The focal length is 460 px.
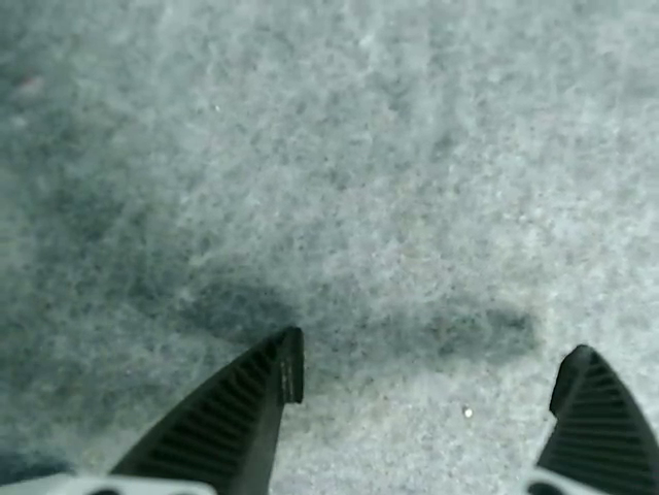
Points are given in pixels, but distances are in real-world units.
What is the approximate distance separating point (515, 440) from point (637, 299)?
1.99 inches

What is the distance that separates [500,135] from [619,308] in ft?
0.186

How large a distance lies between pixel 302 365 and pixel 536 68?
96 millimetres

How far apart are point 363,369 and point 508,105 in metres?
0.078

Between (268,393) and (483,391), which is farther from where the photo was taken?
(483,391)

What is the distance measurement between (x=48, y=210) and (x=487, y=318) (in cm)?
11.5

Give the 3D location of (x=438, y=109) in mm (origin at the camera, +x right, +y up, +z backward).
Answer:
(24, 35, -117)

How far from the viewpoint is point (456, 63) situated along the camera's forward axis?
4.56 inches

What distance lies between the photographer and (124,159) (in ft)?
0.379

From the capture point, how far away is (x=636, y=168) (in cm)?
12.0

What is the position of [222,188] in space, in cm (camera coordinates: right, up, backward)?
(-3.0, 1.5, -11.7)

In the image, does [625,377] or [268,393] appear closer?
[268,393]

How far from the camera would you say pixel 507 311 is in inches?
4.87

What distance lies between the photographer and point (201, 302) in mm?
121

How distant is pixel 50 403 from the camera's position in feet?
0.404

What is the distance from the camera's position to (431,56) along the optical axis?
115 millimetres

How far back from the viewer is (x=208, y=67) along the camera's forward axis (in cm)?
11.4

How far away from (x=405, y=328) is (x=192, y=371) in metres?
0.058

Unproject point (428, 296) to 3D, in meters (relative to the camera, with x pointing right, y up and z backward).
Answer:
(0.023, -0.013, -0.122)

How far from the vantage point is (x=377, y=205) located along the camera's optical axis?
11.9 centimetres
